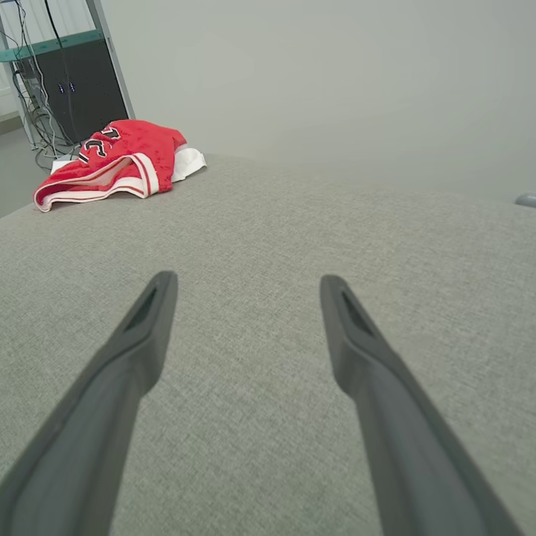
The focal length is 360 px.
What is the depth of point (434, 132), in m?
0.579
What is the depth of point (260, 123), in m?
0.787
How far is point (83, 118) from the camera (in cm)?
195.9
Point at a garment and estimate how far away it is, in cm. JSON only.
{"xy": [136, 157], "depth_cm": 42.3}
